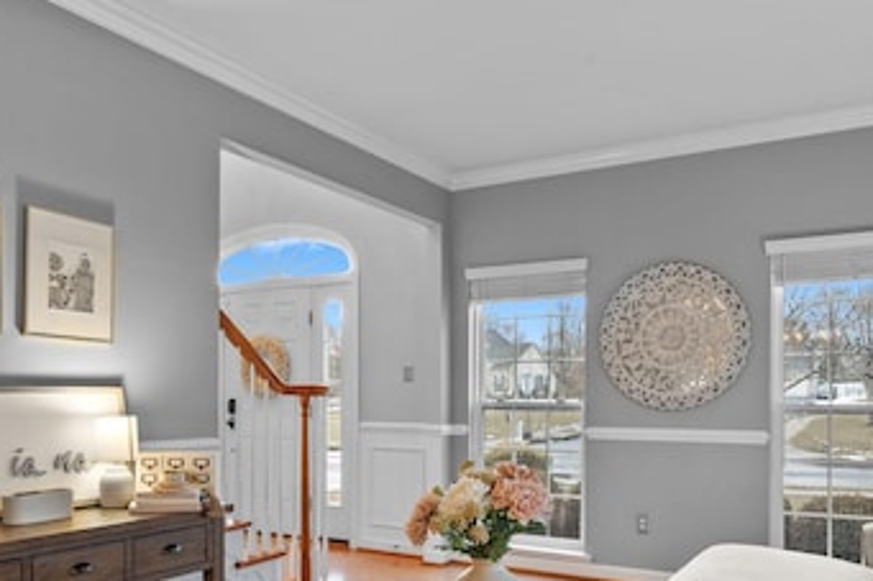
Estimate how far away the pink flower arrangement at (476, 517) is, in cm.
208.2
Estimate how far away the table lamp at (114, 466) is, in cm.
307.4
